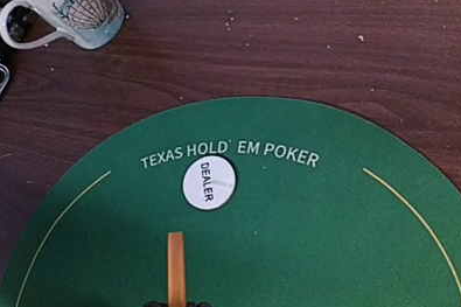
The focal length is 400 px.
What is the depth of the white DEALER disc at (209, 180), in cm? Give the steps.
True span ≈ 4.7 cm
Opposite edges: (209, 155), (209, 209)
Span in pixels = 209 - 155 = 54 px
Depth = focal length * true span / span in pixels = 400 * 4.7 / 54 = 34.8 cm
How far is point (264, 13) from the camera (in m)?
0.391
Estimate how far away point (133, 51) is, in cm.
45.2
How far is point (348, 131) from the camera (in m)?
0.297
